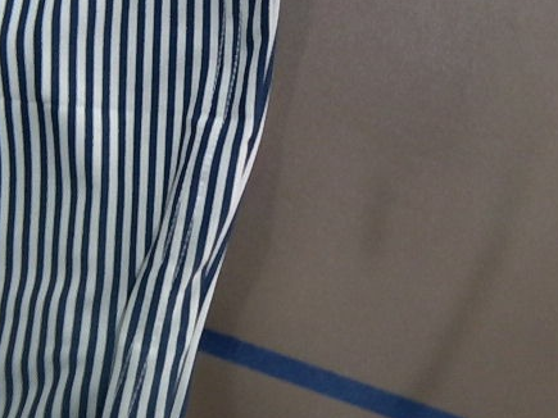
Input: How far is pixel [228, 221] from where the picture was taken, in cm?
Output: 21.8 cm
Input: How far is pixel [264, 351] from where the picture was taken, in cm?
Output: 23.1 cm
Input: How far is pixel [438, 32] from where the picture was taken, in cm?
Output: 22.5 cm
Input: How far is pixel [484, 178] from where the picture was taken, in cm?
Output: 23.1 cm
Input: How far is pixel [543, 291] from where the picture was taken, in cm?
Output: 23.7 cm
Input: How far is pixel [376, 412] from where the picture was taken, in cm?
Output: 23.6 cm
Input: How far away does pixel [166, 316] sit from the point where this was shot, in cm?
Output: 21.2 cm
